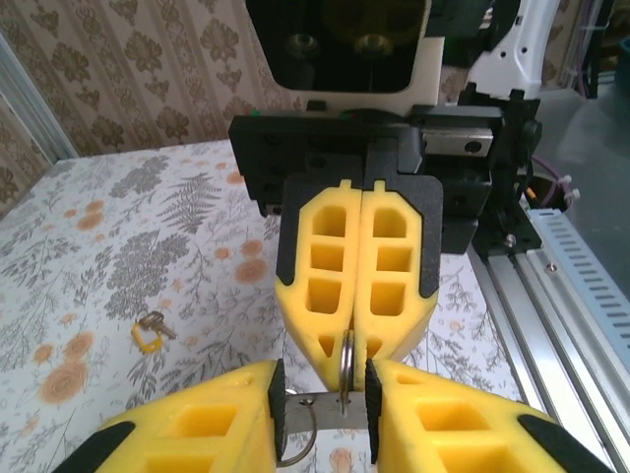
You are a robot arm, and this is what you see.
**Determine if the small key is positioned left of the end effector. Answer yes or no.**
yes

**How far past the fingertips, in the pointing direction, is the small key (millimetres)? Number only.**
273

